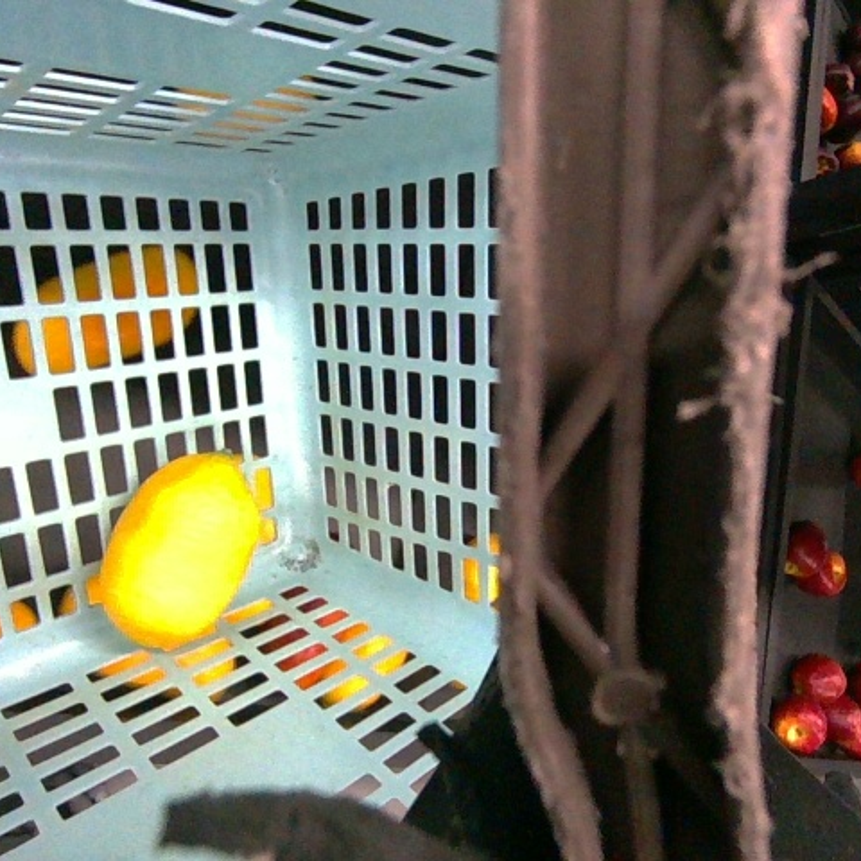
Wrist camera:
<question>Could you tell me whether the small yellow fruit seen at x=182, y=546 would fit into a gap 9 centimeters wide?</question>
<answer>yes</answer>
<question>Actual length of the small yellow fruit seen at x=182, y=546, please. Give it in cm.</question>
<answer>8.4</answer>
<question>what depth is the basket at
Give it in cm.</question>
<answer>28.4</answer>
